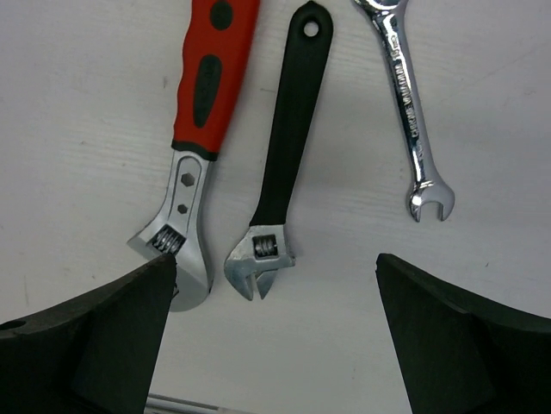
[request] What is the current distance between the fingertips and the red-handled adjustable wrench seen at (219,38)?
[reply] 12 centimetres.
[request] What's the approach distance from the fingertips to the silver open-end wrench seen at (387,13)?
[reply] 12 centimetres.
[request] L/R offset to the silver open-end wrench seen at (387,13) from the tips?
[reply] Right 6 centimetres.
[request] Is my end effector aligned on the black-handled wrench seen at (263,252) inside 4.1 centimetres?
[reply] No.
